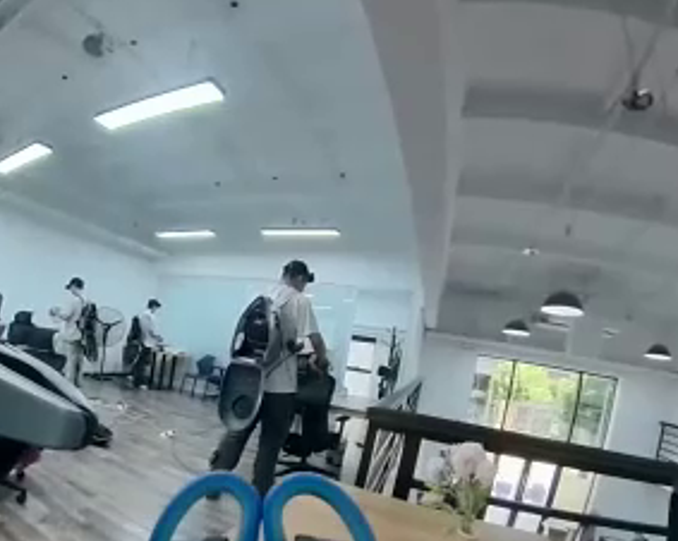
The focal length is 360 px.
distance camera point (149,197)
around 5.86 m
distance camera point (8,204)
around 3.95 m
If I'm looking through this camera, how far away is point (75,116)?
around 3.63 m
depth check: point (319,444) vs point (61,226), which is farther
point (61,226)
Is point (152,89) farther from the camera than point (183,168), or is it the other way around?
point (183,168)
Work out how far point (152,89) is from point (61,226).
around 2.90 m
